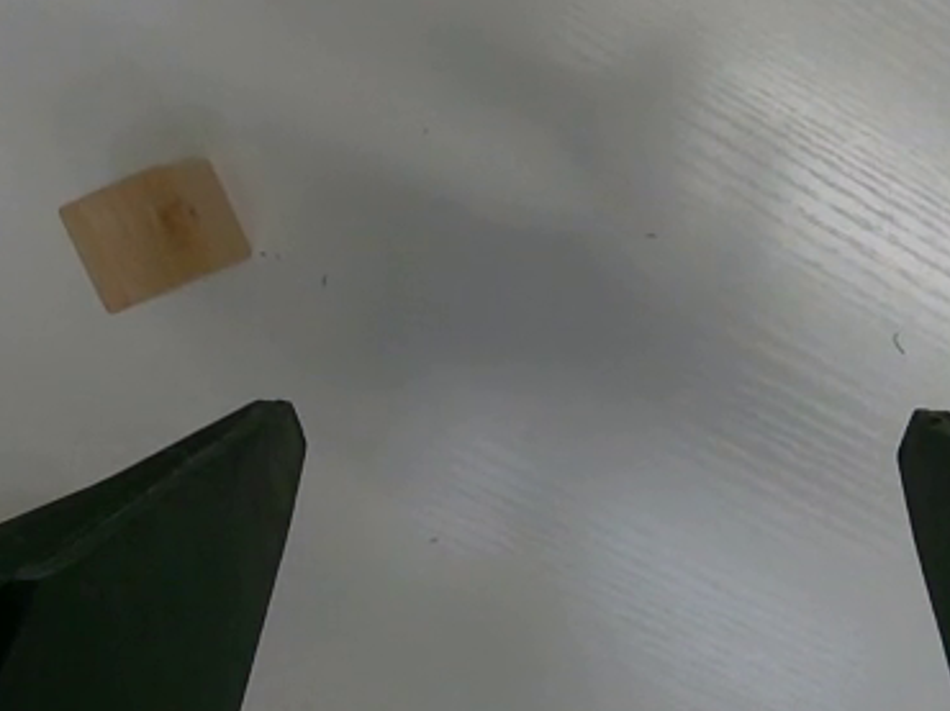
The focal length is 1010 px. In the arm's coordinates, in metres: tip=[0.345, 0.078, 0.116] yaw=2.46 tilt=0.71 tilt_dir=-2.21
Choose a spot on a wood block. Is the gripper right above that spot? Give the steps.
Wood block: pixel (157, 232)
Going straight down, the gripper lands at: (616, 294)
Offset right in the image ≈ -0.113 m
Offset up in the image ≈ 0.020 m
Image right, in the arm's axes = (cos(yaw), sin(yaw)) = (cos(2.46), sin(2.46)) = (-0.777, 0.630)
Image up, in the arm's axes = (-sin(yaw), cos(yaw)) = (-0.630, -0.777)
Move = offset right × image right + offset up × image up = -0.113 × (-0.777, 0.630) + 0.020 × (-0.630, -0.777) = (0.075, -0.087) m
New position = tip + move = (0.345, 0.078) + (0.075, -0.087) = (0.420, -0.009) m
Distance to move = √(0.075² + (-0.087)²) = 0.115 m
Lined up (within 0.02 m)? 0.115 ≥ 0.02, so no
